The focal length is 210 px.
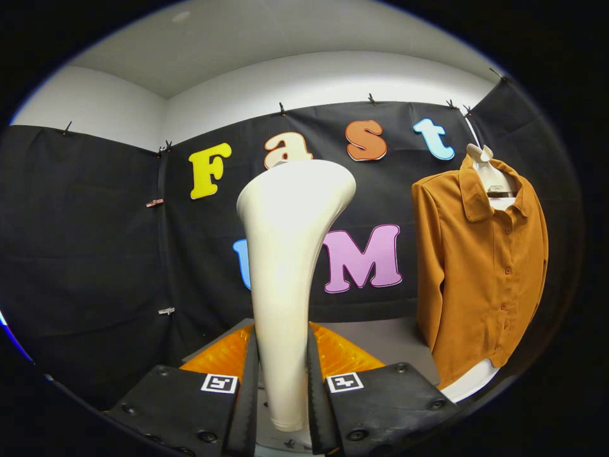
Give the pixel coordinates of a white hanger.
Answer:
(491, 183)

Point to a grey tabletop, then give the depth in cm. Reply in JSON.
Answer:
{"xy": [380, 339], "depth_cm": 41.2}

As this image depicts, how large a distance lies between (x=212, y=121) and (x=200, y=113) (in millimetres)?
184

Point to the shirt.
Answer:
(479,266)

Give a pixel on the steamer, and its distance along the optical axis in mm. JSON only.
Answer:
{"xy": [288, 266], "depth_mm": 118}

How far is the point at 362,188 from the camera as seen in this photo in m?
0.913

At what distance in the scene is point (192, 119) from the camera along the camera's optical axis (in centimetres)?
113.3

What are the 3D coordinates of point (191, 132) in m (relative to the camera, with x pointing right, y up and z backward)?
(-0.741, 0.760, -1.114)

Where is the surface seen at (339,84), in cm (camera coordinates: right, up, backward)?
(25.4, 104.0, -99.4)

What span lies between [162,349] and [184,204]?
1.003m

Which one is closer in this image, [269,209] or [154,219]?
[269,209]

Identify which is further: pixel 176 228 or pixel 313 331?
pixel 176 228

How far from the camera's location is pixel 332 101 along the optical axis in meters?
0.987

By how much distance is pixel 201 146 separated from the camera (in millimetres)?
1033

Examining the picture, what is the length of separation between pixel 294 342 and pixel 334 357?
27mm

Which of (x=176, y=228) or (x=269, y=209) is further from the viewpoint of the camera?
(x=176, y=228)

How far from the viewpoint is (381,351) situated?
0.355 metres

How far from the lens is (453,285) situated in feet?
1.048

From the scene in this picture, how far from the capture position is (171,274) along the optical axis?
1007 mm

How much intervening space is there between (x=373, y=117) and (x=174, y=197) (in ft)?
4.070

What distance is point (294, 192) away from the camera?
0.136 m
